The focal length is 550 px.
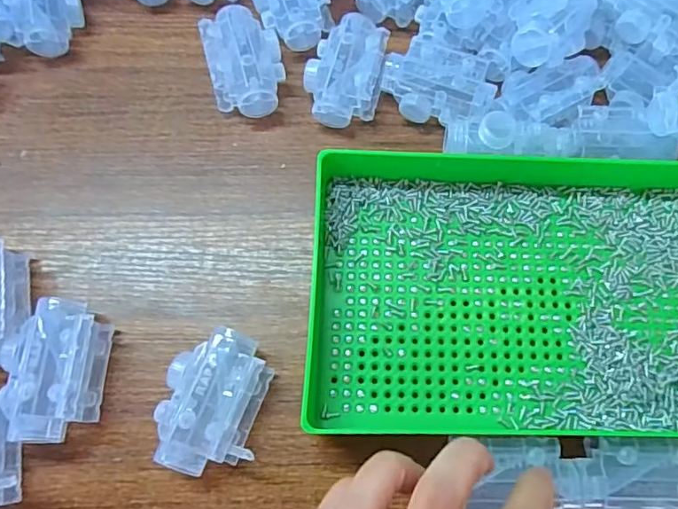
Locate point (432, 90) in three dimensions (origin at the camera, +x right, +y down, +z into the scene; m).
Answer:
(0.058, -0.100, 0.333)

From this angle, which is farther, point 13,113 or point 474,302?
point 13,113

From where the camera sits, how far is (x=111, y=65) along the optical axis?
1.224 ft

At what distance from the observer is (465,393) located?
0.282 metres

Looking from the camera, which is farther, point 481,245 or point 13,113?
point 13,113

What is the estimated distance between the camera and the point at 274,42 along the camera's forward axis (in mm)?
352

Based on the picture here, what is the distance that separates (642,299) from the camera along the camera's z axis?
0.954 ft

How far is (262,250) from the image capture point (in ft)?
1.069

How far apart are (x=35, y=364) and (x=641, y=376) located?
1.000ft

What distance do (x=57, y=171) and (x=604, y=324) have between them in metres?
0.330

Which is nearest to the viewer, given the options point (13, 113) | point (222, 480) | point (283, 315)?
point (222, 480)

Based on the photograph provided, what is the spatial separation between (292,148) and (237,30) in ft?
0.260

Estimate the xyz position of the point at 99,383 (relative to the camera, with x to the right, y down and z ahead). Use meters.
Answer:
(-0.124, 0.068, 0.301)

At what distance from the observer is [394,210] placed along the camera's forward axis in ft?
1.038

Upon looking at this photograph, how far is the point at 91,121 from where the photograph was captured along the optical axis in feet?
1.179

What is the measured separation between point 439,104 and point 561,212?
0.323ft

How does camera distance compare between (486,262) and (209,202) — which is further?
(209,202)

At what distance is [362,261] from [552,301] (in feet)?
0.354

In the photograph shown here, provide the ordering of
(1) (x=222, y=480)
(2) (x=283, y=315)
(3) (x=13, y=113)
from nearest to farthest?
(1) (x=222, y=480)
(2) (x=283, y=315)
(3) (x=13, y=113)

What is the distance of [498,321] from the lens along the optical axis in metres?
0.293

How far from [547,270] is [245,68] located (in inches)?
8.34

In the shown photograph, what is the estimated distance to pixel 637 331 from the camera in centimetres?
28.5

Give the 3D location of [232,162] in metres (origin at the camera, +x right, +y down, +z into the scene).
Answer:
(-0.064, -0.056, 0.346)
